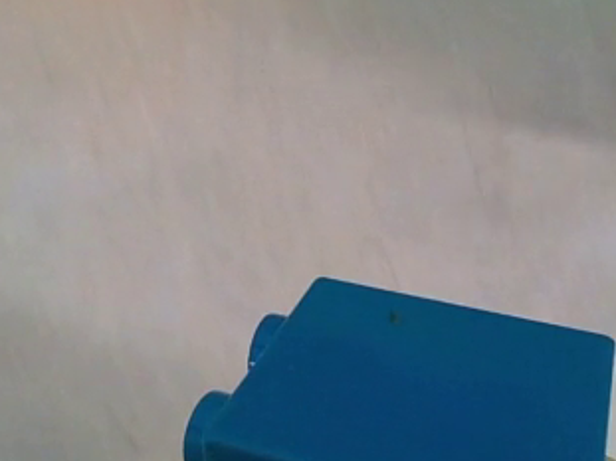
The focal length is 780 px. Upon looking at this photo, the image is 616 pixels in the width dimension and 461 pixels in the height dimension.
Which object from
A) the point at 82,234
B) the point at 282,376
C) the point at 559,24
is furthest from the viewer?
the point at 82,234

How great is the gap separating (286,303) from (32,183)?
0.272 ft

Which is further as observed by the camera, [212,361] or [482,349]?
[212,361]

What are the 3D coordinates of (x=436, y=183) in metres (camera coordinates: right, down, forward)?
(0.030, -0.011, 0.179)

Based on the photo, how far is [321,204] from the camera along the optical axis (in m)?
0.191

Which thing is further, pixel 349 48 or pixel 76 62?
pixel 76 62

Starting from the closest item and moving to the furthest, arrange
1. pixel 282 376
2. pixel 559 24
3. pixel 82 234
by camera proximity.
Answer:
pixel 282 376 < pixel 559 24 < pixel 82 234

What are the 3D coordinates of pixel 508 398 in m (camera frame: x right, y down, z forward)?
(0.022, 0.019, 0.085)

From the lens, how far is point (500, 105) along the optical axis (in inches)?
6.76

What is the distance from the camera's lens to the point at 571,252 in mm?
169

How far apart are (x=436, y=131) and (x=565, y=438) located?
4.26 inches

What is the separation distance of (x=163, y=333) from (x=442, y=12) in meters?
0.111

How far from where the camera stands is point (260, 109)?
7.66 inches

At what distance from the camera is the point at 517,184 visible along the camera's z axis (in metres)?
0.172

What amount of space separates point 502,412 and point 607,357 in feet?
0.056

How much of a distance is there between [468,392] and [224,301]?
0.125 meters

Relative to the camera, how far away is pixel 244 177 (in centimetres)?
19.8

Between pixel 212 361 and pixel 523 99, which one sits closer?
pixel 523 99

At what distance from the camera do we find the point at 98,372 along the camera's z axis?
8.78 inches

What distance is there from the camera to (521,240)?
0.173 metres

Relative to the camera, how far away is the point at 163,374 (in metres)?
0.215

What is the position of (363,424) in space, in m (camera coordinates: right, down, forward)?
(0.006, 0.020, 0.082)
